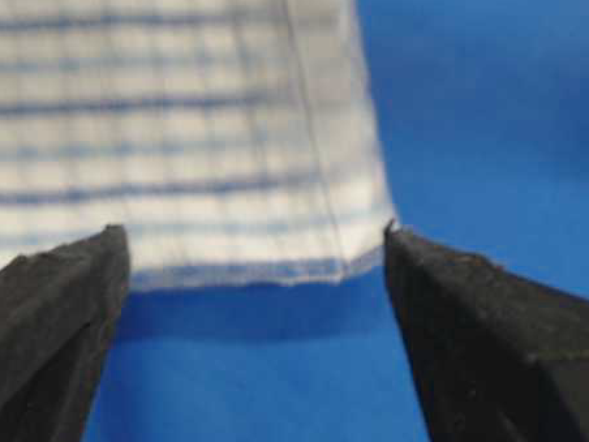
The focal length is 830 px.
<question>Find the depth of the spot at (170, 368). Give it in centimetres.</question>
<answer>21.4 cm</answer>
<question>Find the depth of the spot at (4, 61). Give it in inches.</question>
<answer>9.2 in</answer>
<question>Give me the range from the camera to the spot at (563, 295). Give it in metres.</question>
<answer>0.119 m</answer>
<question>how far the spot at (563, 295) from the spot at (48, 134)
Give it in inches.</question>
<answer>6.2 in</answer>
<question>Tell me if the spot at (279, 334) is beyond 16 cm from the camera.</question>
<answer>Yes</answer>
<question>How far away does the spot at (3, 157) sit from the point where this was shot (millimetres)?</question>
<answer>223 mm</answer>
